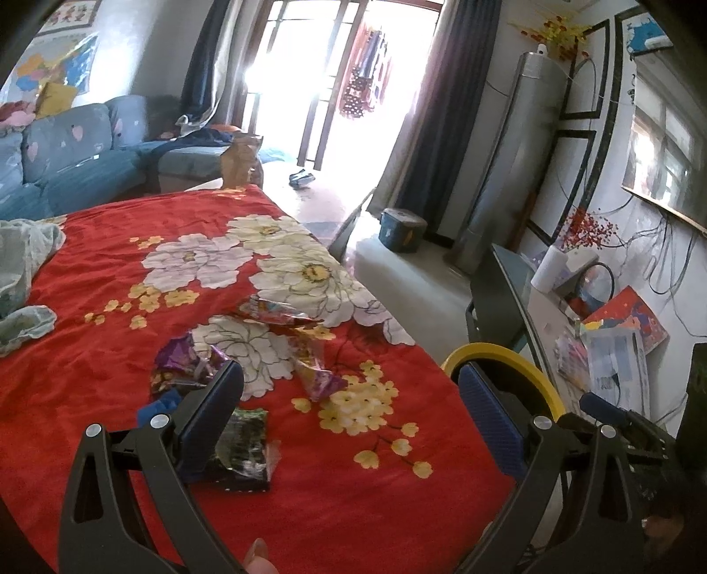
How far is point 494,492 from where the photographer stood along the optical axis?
0.165 m

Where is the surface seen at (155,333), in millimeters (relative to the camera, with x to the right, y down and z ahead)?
(-201, 45, 224)

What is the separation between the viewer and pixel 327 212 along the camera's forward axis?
1.051m

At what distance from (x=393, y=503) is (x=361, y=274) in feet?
4.660

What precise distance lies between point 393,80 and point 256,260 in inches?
110.07

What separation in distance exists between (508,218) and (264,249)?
1.799 m

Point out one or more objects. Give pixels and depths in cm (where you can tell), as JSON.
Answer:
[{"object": "dark foil packet", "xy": [241, 446], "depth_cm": 16.0}, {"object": "purple wrapper", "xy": [186, 360], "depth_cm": 19.4}, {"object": "pink wrapper", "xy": [321, 380], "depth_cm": 21.8}, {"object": "small box", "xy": [402, 228], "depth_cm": 180.1}, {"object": "red floral cloth", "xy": [111, 353]}]

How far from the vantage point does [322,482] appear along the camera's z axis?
0.162 m

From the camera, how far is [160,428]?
5.6 centimetres

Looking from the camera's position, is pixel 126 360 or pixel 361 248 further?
pixel 361 248

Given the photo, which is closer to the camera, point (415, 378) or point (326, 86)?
point (415, 378)

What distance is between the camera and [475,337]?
1198 millimetres

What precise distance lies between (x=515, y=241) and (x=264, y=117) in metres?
2.502

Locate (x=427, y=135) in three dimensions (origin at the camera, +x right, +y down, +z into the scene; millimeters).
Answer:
(550, -1119, 1690)

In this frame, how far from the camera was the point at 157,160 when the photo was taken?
1.441 metres

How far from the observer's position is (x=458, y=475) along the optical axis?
7.07 inches

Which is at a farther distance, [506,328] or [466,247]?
[466,247]

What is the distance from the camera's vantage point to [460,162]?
178.2 cm
